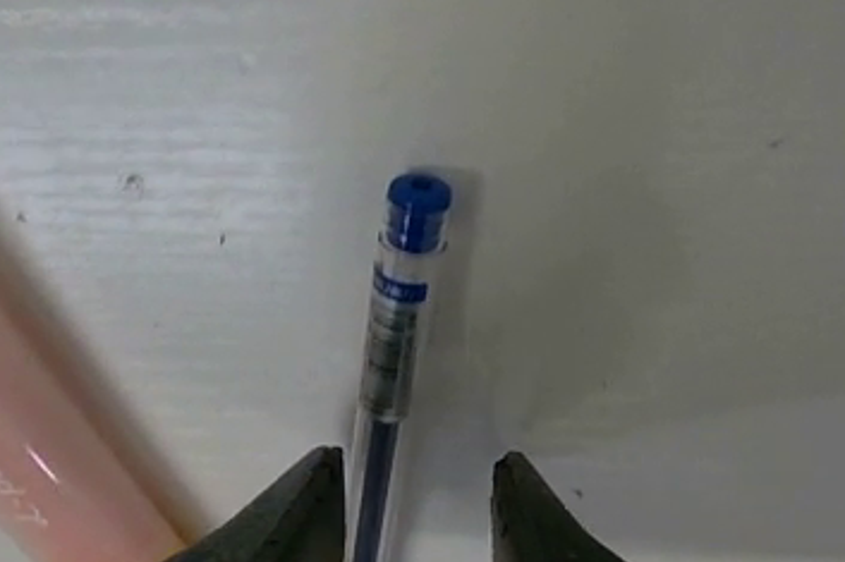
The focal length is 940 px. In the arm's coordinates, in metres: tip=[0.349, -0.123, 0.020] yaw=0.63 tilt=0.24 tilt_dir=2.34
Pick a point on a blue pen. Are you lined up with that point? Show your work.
Blue pen: at (412, 242)
Where the gripper would land: (415, 461)
Offset right in the image: about 0.000 m
Offset up in the image: about 0.043 m
Image right, in the arm's axes = (cos(yaw), sin(yaw)) = (cos(0.63), sin(0.63)) = (0.808, 0.589)
Image up, in the arm's axes = (-sin(yaw), cos(yaw)) = (-0.589, 0.808)
Move = offset right * image right + offset up * image up = 0.000 * (0.808, 0.589) + 0.043 * (-0.589, 0.808) = (-0.025, 0.035) m
New position = tip + move = (0.349, -0.123) + (-0.025, 0.035) = (0.324, -0.088) m
Length of the move = sqrt((-0.025)^2 + 0.035^2) = 0.043 m
Lined up (within 0.02 m)? 0.043 >= 0.02, so no
